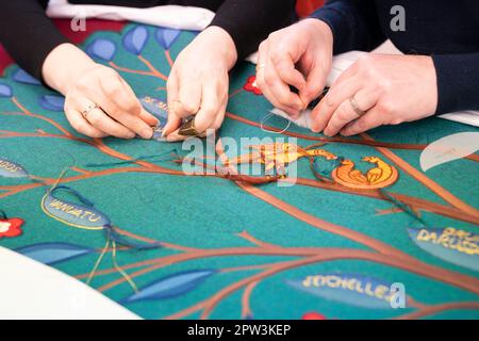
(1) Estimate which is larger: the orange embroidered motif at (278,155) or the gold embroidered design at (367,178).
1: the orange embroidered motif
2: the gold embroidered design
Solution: 1
